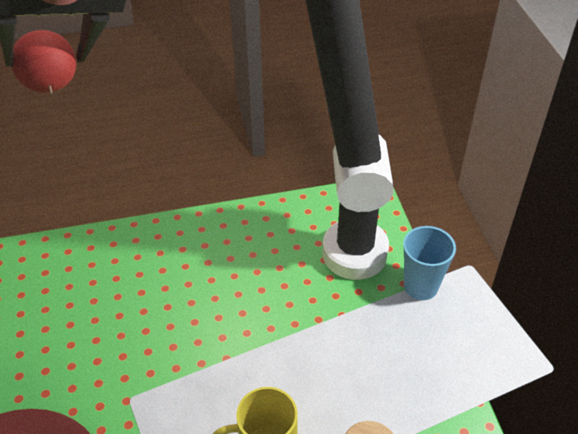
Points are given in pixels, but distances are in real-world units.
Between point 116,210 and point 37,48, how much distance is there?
1.558m

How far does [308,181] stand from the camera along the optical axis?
247.7 centimetres

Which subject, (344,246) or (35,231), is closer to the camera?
(344,246)

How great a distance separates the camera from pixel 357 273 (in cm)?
112.9

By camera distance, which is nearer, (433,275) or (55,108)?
(433,275)

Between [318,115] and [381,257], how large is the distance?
163.2 centimetres

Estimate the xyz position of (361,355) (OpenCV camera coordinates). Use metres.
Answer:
(0.102, 0.195, 1.054)

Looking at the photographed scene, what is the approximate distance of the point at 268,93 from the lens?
2.794m

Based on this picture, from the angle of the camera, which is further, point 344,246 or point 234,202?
point 234,202

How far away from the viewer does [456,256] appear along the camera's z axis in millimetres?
2259

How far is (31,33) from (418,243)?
0.600 metres

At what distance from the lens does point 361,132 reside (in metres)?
0.953

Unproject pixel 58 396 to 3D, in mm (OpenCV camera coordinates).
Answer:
(-312, 242, 1014)

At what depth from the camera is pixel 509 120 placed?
2.014m

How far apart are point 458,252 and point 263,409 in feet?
4.729

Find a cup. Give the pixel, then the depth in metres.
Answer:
(429, 252), 1.116 metres

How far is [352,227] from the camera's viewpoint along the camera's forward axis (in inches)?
42.82

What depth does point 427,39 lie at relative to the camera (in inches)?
119.08
